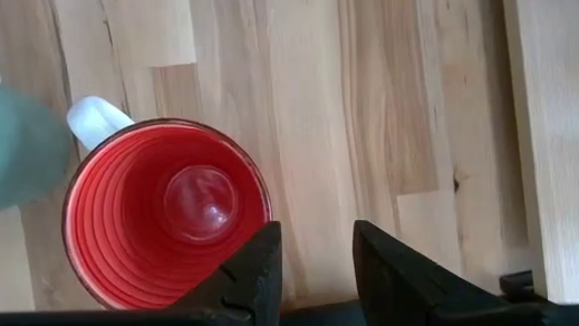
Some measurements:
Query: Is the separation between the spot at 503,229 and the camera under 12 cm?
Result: No.
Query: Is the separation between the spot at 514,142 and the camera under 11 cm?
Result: No.
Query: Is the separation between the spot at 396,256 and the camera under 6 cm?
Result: No.
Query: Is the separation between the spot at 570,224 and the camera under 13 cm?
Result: No.
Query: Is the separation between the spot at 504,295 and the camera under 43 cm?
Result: Yes.
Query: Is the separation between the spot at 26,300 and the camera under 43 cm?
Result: Yes.
